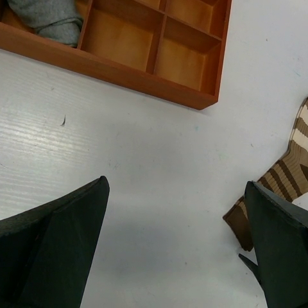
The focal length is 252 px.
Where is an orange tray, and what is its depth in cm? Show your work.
Pixel: (110, 67)
Opposite edges: (20, 54), (224, 54)
Size in the image = 224 - 20 = 204 px
Physical size: about 24.4 cm
Distance from the camera = focal length * physical size / size in the image = 252 * 24.4 / 204 = 30.1 cm
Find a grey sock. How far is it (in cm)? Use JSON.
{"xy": [46, 17], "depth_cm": 25.0}
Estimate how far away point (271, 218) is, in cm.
10.4
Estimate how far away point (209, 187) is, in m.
0.372
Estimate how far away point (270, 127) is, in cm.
43.3
